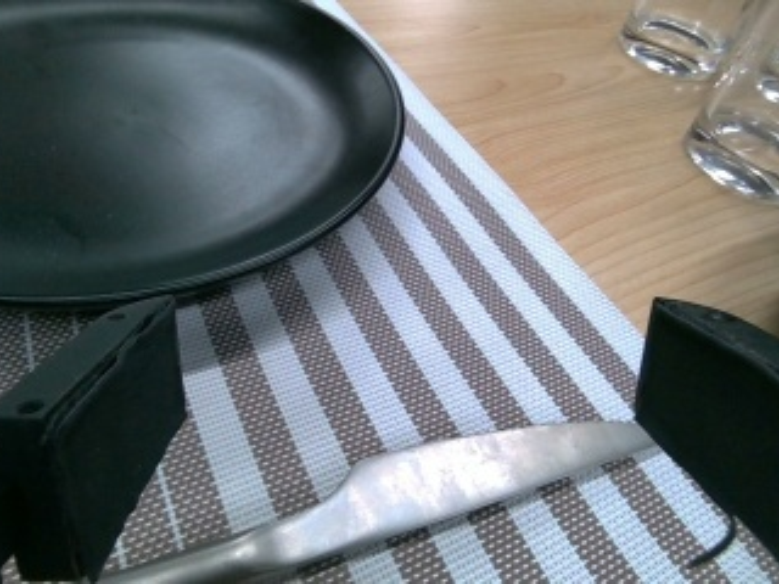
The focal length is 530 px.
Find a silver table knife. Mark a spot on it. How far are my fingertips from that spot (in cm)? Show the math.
Where the fingertips would meet: pixel (406, 326), depth ≈ 11.4 cm
Silver table knife: pixel (415, 487), depth ≈ 13.7 cm
Ahead = object depth − fingertip depth = 13.7 − 11.4 = 2.3 cm
Right of the fingertips ≈ 0.4 cm
Down from the fingertips ≈ 4.4 cm
Straight-line distance = √(ahead² + right² + down²) = √(2.3² + 0.4² + 4.4²) = 5.0 cm
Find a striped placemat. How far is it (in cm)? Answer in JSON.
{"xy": [429, 332], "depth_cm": 17.6}
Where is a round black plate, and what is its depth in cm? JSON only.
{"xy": [110, 149], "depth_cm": 20.1}
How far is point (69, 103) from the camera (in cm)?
21.3
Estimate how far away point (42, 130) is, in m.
0.201
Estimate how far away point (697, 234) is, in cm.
23.0
